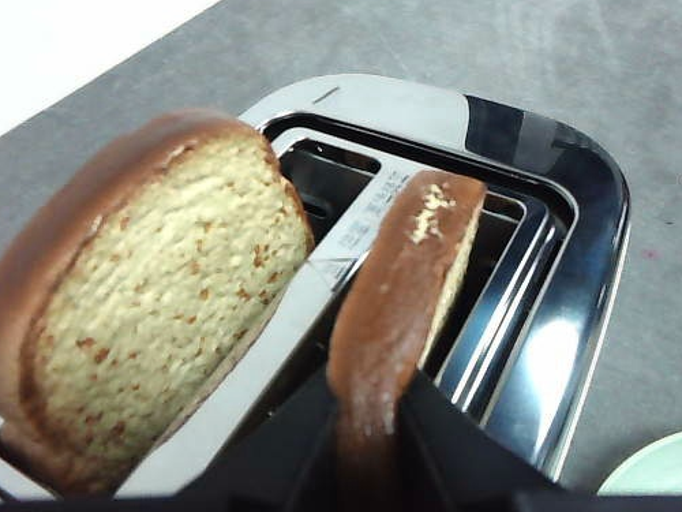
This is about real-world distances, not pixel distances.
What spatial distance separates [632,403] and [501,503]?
12.79 inches

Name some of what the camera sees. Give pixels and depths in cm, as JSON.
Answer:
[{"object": "brown-crusted speckled tan bread slice", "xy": [400, 311], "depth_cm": 10.9}]

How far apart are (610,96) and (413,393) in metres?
0.517

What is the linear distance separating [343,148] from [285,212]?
0.133ft

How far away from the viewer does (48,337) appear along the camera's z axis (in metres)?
0.143

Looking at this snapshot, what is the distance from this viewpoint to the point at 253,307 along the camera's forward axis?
0.201 metres

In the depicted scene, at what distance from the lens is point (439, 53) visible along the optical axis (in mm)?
616

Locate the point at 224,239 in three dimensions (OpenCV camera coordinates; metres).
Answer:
(-0.034, -0.005, 0.182)

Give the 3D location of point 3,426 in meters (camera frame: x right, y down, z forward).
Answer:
(-0.084, 0.043, 0.159)

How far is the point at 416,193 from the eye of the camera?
12.7 centimetres

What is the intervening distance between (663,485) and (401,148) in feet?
0.717

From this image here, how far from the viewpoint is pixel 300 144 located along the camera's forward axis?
23.6 cm

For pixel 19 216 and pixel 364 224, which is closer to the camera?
pixel 364 224

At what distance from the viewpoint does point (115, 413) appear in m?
0.164

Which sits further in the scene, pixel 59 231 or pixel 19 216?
pixel 19 216

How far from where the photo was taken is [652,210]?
44.3 cm

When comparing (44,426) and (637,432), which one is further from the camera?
(637,432)

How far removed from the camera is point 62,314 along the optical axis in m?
0.144
